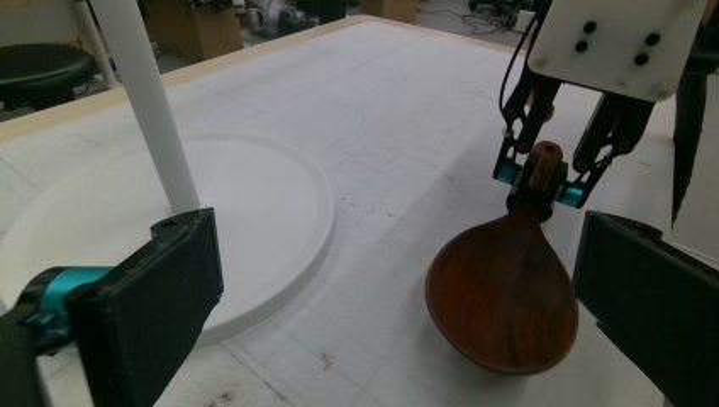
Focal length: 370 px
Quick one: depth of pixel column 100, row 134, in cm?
34.2
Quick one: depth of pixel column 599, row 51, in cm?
15.2
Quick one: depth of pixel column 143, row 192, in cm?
26.3
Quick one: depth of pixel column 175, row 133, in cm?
22.3
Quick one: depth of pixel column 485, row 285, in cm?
18.9
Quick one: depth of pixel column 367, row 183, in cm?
30.3
